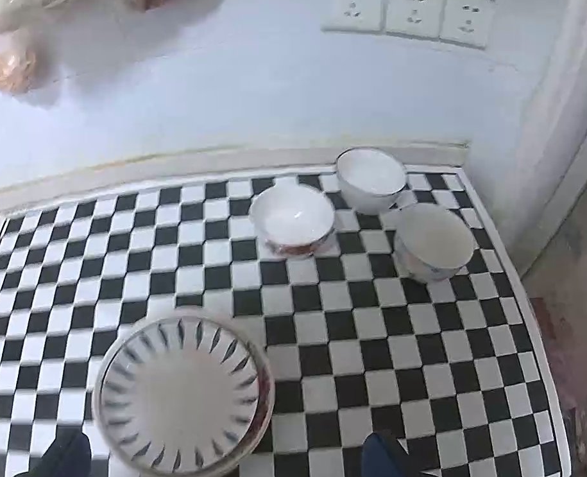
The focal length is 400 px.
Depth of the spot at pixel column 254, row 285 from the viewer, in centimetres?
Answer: 53.5cm.
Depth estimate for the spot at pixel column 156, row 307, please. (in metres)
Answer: 0.508m.
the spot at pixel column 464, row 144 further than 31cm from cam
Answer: Yes.
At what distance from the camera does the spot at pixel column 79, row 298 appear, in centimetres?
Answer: 51.4cm.
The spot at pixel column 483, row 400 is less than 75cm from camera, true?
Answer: Yes.
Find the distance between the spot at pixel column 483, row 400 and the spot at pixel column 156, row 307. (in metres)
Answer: 0.455m.
